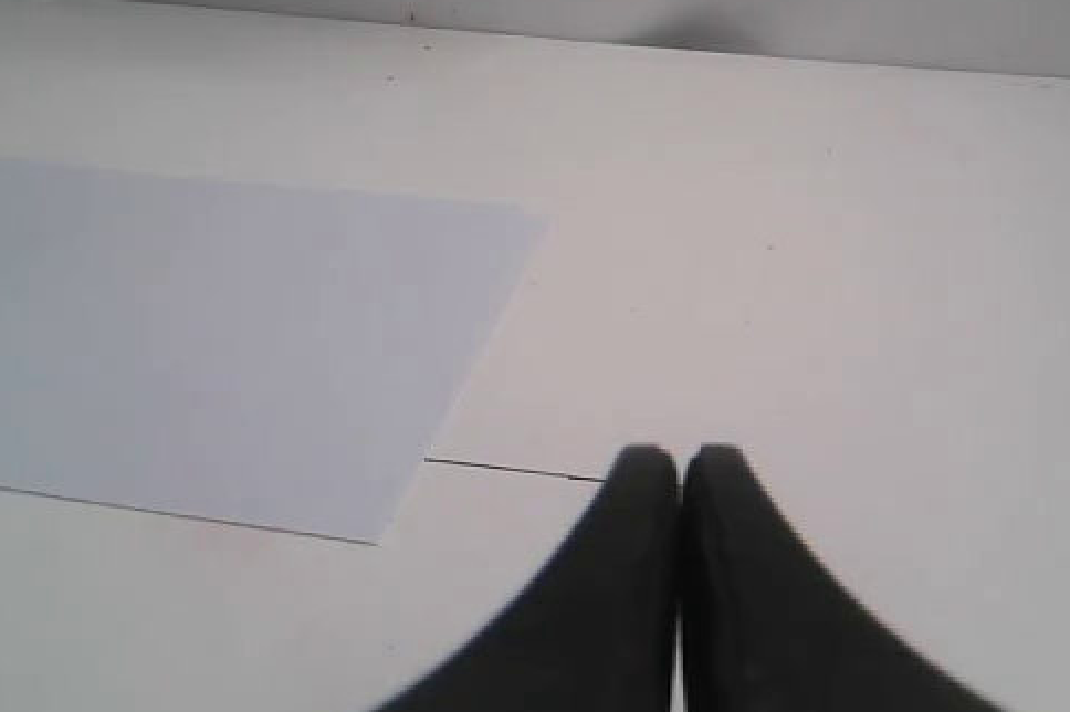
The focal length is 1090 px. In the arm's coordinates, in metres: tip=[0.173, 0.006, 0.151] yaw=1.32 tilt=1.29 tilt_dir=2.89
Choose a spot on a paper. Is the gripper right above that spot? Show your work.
Paper: at (191, 348)
Where the gripper would land: below the picture
Gap right in the picture ≈ -0.179 m
Gap up in the picture ≈ 0.250 m
Picture right, in the arm's axes = (cos(yaw), sin(yaw)) = (cos(1.32), sin(1.32)) = (0.248, 0.969)
Picture up, in the arm's axes = (-sin(yaw), cos(yaw)) = (-0.969, 0.248)
Move = gap right × picture right + gap up × picture up = -0.179 × (0.248, 0.969) + 0.250 × (-0.969, 0.248) = (-0.287, -0.111) m
Target = tip + move = (0.173, 0.006) + (-0.287, -0.111) = (-0.114, -0.105) m
Length of the move = √((-0.287)² + (-0.111)²) = 0.308 m
Lined up (within 0.02 m)? 0.308 ≥ 0.02, so no
